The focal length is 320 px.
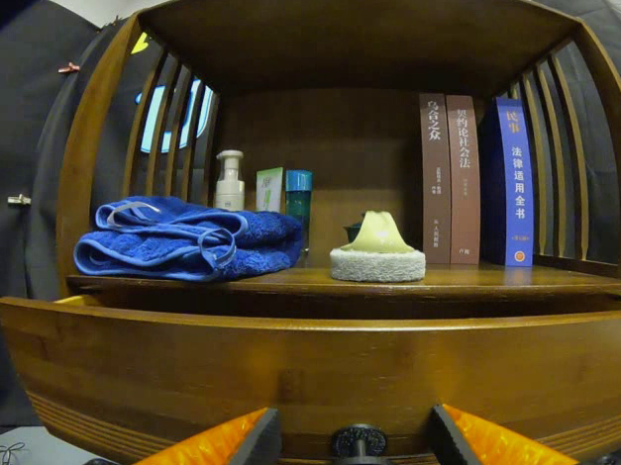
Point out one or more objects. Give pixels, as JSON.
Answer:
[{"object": "countertop", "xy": [487, 279]}]

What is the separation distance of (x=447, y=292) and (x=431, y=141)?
0.877 ft

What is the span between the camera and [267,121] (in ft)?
1.894

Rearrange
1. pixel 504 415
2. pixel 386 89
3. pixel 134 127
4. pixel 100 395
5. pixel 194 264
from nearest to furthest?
1. pixel 504 415
2. pixel 100 395
3. pixel 194 264
4. pixel 134 127
5. pixel 386 89

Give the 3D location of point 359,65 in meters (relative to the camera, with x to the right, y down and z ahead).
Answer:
(0.067, -0.329, 0.477)

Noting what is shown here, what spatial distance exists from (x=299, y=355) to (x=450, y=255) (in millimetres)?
304

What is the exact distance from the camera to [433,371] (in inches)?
4.79

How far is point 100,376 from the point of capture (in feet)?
0.461

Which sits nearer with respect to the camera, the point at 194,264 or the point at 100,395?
the point at 100,395

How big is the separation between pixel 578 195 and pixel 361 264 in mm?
286

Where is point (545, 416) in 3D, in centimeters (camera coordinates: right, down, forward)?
(12.2, 10.7, 11.0)

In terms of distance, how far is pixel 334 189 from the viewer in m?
0.555

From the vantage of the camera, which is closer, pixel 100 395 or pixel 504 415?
pixel 504 415

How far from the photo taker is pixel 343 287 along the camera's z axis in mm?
205

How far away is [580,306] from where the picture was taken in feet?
0.607

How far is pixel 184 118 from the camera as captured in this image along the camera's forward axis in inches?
17.88

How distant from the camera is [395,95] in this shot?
555mm

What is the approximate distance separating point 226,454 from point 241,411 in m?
0.042
